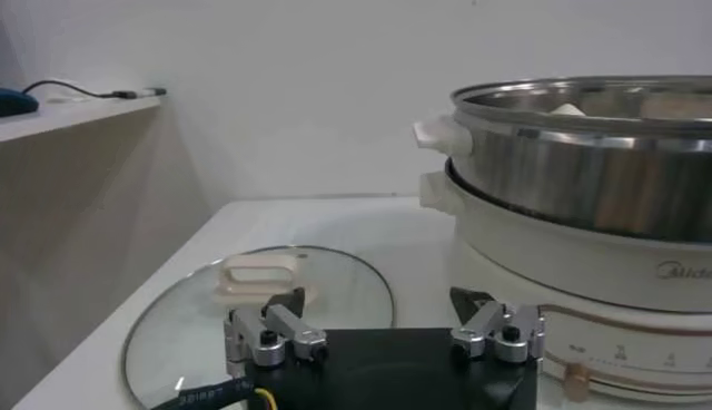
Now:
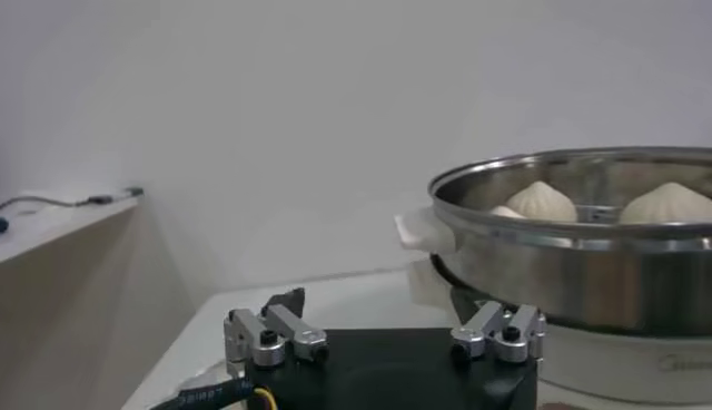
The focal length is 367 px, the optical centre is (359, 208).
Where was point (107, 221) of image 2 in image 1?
[131, 115]
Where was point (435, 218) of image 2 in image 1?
[455, 124]
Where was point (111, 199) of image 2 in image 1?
[135, 96]
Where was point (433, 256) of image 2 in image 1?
[448, 166]
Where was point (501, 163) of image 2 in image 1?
[530, 85]
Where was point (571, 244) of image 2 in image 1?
[594, 142]
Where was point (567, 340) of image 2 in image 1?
[572, 243]
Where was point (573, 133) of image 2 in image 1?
[615, 70]
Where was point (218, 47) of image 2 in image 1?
out of view
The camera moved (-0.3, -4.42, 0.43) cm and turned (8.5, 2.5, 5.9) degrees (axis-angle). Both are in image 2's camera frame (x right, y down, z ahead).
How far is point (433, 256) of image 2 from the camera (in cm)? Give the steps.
Match in image 1: (448, 166)
Lens distortion: small
With the camera's turn undone = (448, 166) rotated by (-8.5, -2.5, -5.9) degrees = (429, 213)
Parallax in y = 213 - 256 = -43 px
Pixels from centre = 213 - 208 = 5 px
Depth = (focal length * move down - pixels from centre * move ahead) / parallax = (367 * (-4.42) - 5 * 0.43) / (-43) = (-1622.14 - 2.15) / (-43) = -1624.29 / (-43) = 37.8 cm
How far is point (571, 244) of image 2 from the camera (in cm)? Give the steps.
Match in image 1: (594, 142)
Lens distortion: small
With the camera's turn undone = (594, 142) rotated by (-8.5, -2.5, -5.9) degrees = (563, 176)
Parallax in y = 176 - 244 = -68 px
Pixels from centre = 176 - 208 = -32 px
Depth = (focal length * move down - pixels from centre * move ahead) / parallax = (367 * (-4.42) - (-32) * 0.43) / (-68) = (-1622.14 - (-13.76)) / (-68) = -1608.38 / (-68) = 23.7 cm
